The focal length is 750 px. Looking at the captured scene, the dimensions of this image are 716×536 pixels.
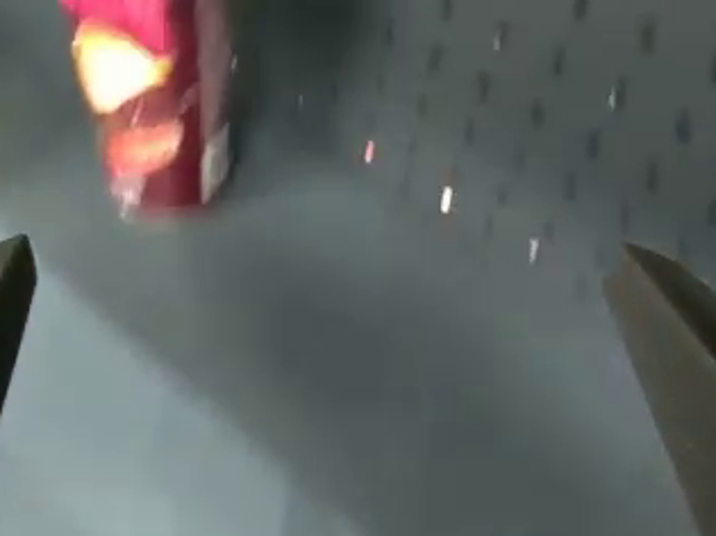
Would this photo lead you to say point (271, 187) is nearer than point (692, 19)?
No

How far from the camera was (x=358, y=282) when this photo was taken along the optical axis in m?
0.37

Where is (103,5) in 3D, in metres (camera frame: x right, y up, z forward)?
(-0.101, 0.105, 0.288)

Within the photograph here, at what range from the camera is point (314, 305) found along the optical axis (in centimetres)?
36.5

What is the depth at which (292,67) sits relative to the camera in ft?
1.32

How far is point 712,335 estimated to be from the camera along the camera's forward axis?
10.1cm

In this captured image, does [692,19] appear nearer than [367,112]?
Yes

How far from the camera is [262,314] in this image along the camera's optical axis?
1.175ft

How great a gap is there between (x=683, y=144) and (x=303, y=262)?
0.18 m

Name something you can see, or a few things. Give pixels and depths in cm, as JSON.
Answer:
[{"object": "upright can", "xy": [151, 37], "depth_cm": 29.4}]

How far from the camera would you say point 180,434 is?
320 millimetres

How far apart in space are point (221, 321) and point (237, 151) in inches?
4.20

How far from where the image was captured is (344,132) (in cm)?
40.8

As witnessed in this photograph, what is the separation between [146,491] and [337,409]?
91 mm

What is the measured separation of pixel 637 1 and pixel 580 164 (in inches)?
3.01

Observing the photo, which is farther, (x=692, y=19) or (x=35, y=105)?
(x=35, y=105)

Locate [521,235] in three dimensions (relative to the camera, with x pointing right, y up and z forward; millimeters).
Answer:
(79, 16, 378)

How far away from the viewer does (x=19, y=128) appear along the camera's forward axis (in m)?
0.40
